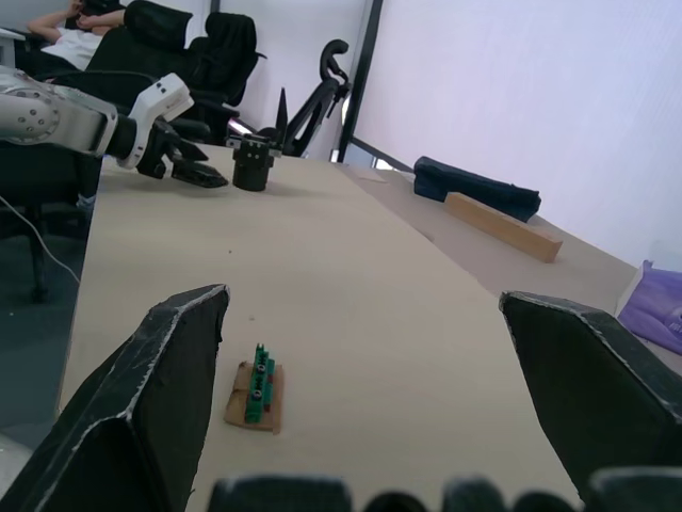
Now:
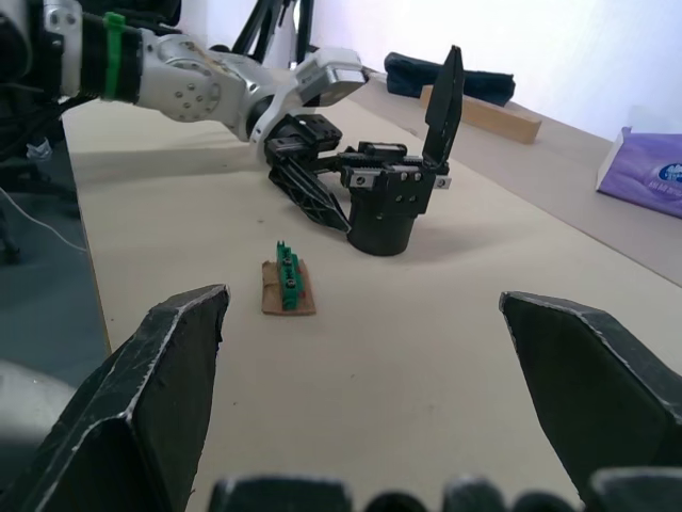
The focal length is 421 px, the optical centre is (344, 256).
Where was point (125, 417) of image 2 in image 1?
on the gripper
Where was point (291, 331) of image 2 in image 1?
[247, 448]
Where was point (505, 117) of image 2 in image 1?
[525, 234]
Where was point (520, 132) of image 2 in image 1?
[541, 250]
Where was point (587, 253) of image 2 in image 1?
hidden
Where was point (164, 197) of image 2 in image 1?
[165, 278]
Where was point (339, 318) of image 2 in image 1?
[302, 439]
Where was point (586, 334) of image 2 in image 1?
on the gripper
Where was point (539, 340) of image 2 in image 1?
on the gripper
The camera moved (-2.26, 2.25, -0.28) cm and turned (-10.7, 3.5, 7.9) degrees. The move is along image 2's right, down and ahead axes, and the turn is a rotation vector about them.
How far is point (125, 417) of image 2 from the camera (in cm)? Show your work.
Same point in image 1: it moves with the camera, so can't triangulate
Depth ≈ 5.6 cm
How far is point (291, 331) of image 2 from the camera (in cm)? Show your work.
Same point in image 1: (247, 448)
Lens distortion: small
Without the rotation = (247, 448) rotated by (10.7, -3.5, -7.9) degrees = (248, 374)
Disparity in x = 248 − 291 = -43 px
Pixels from centre = 248 − 344 = -96 px
Depth = (focal length × move right − pixels from centre × move ahead) ÷ disparity = (421 × (-2.26) − (-96) × (-0.28)) ÷ (-43) = (-951.46 − 26.88) ÷ (-43) = -978.34 ÷ (-43) = 22.8 cm
